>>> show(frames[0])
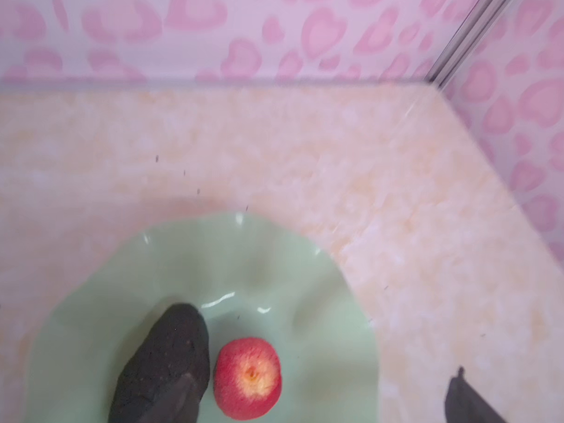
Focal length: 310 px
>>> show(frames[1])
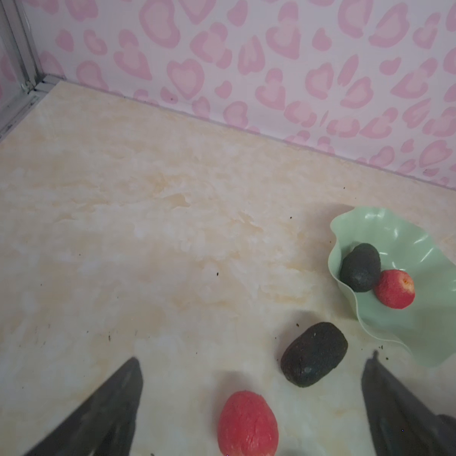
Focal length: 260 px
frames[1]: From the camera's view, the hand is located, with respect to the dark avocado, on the left.
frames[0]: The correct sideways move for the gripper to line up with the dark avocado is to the left.
